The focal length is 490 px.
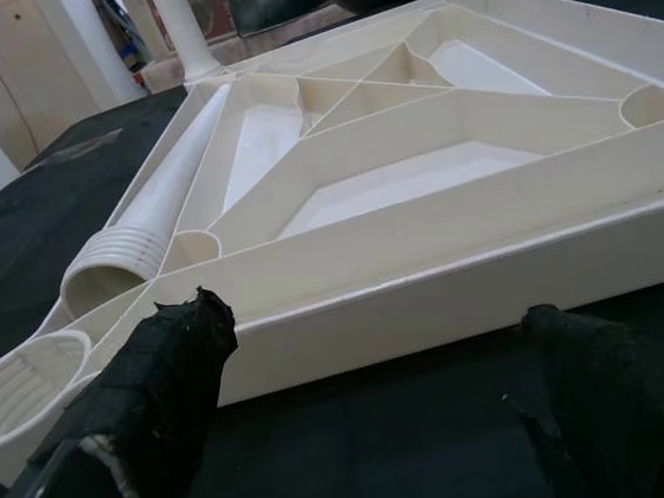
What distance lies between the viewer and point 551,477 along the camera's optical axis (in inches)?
4.62

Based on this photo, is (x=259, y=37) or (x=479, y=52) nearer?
(x=479, y=52)

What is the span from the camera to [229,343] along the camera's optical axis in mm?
103

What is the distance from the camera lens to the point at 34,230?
16.43 inches

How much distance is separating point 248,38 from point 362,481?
1.005 m

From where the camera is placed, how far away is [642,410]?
6.4 cm

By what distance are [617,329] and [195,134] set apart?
1.086 ft

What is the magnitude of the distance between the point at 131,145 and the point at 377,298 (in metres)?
0.491

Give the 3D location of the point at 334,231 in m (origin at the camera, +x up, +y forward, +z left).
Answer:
(0.006, 0.165, -0.001)

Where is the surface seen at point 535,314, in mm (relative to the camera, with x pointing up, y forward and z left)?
(-14, 100, -43)

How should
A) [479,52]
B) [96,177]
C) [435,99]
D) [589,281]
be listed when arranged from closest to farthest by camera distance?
[589,281] → [435,99] → [479,52] → [96,177]

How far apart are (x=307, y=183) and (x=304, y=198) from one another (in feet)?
0.033

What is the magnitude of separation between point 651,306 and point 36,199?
1.739ft

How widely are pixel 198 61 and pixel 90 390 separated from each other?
0.521m

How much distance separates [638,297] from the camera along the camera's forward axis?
15.1 centimetres

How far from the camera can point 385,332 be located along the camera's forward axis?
151 millimetres

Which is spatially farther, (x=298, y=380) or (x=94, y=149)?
(x=94, y=149)

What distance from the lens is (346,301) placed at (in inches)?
5.59

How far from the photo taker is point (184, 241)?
0.208 m

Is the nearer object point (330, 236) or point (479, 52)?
point (330, 236)

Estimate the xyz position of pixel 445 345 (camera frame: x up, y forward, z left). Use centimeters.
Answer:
(-3.3, 16.4, -3.9)

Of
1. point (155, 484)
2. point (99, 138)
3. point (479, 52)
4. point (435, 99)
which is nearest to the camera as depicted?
point (155, 484)

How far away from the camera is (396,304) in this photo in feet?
0.473
